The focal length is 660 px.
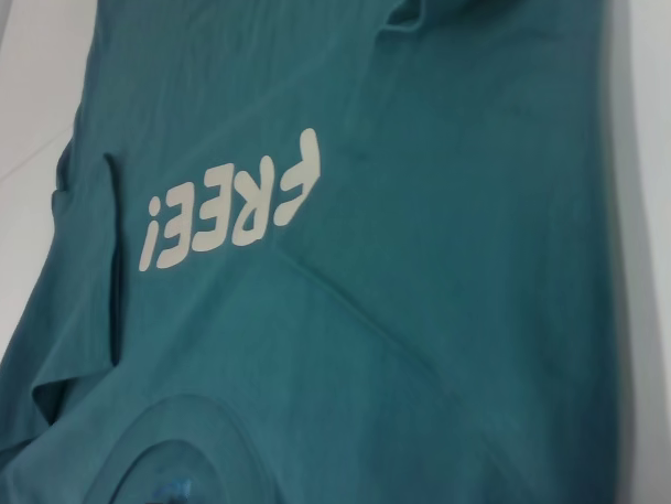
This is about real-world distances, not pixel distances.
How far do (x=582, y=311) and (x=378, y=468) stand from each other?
97mm

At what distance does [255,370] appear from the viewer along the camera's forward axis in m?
0.324

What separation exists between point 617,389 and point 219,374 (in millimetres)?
200

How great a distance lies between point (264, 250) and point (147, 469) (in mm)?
137

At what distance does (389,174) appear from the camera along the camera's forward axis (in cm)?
29.6

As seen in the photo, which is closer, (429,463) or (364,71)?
(429,463)

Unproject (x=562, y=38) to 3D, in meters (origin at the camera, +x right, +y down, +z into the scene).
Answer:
(0.084, -0.079, 0.250)

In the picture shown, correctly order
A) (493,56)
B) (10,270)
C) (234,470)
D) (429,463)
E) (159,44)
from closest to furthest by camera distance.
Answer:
(429,463)
(493,56)
(234,470)
(159,44)
(10,270)

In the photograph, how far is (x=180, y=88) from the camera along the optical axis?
1.599 ft

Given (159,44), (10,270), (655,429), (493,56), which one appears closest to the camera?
(655,429)

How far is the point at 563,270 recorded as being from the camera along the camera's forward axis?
0.224 metres

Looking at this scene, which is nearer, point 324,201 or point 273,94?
point 324,201

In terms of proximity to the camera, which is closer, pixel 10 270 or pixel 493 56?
pixel 493 56

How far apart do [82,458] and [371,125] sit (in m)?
0.275

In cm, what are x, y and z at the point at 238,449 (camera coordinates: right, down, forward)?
(-4.6, 9.3, 31.5)

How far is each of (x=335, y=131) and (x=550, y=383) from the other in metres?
0.171

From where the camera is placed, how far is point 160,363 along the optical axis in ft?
1.272

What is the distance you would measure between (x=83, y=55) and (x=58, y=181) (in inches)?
6.45

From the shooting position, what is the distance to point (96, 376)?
43.4 cm

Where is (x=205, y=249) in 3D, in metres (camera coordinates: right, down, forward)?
(-0.076, -0.001, 0.391)

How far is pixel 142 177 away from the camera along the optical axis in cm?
48.6

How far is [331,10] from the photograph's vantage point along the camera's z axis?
1.230 feet

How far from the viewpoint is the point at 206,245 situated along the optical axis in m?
0.392
